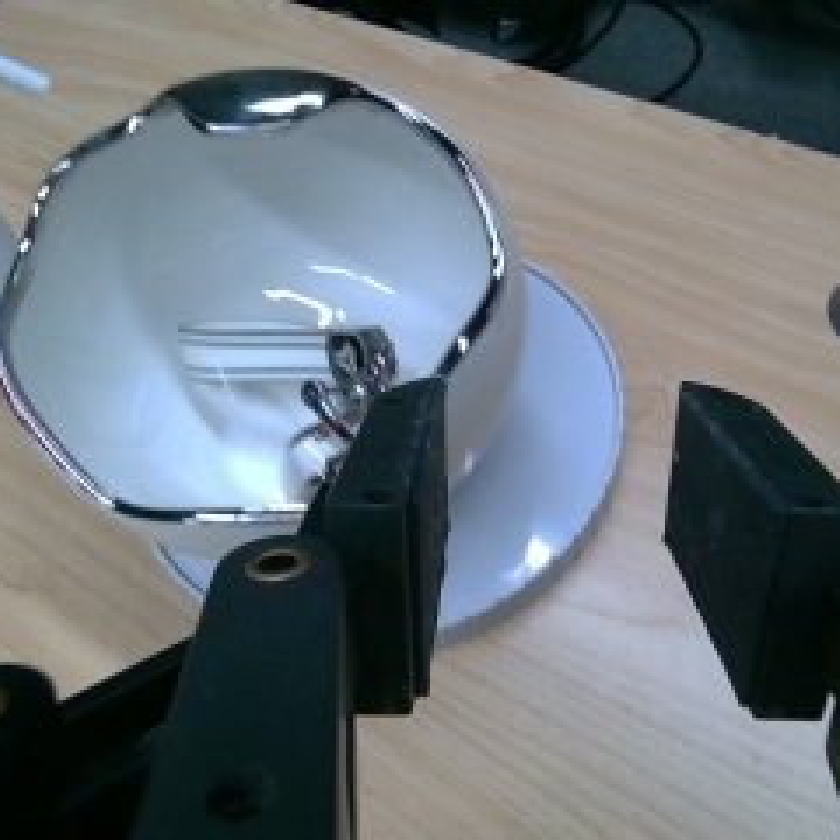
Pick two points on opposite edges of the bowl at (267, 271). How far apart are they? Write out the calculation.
Real size ≈ 12.7 cm
Edge pixels: (2, 378), (505, 228)
Apparent size = √((505 - 2)² + (378 - 228)²) = 525 px
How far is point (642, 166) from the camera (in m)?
0.35
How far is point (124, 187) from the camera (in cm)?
21.4
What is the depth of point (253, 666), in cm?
5.8
